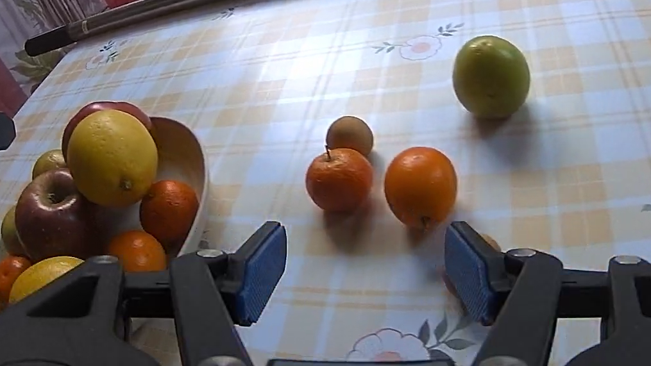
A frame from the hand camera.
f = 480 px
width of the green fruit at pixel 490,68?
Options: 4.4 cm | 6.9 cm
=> 4.4 cm
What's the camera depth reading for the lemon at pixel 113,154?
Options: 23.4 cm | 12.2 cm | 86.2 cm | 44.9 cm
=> 23.4 cm
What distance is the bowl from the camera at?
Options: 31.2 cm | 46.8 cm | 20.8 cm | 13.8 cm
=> 31.2 cm
